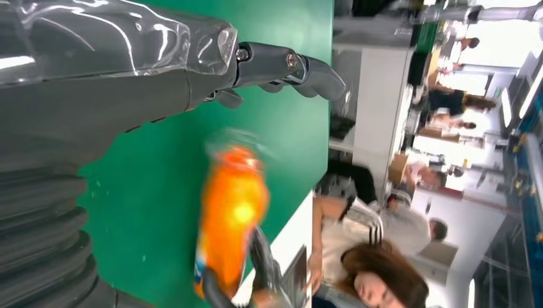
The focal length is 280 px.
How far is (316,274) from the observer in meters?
0.965

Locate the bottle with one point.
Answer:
[230,212]

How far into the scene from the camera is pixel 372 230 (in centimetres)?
99.8

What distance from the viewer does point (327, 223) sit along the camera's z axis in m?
1.066

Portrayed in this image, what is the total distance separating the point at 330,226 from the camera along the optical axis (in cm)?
106.2
